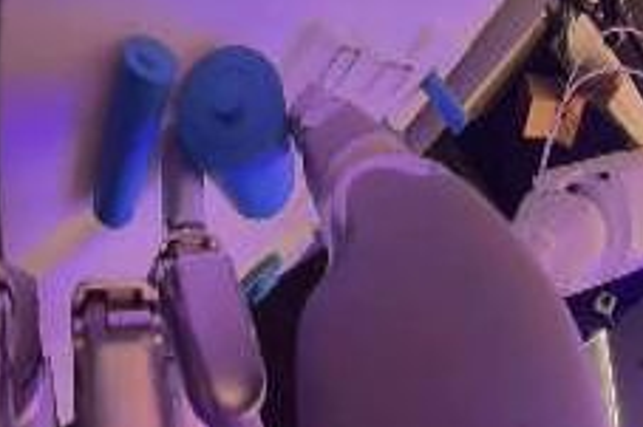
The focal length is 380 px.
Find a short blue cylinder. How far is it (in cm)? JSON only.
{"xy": [143, 80], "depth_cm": 8.1}
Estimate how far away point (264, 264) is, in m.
0.37
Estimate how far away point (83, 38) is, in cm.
7.8
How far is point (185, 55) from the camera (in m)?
0.11
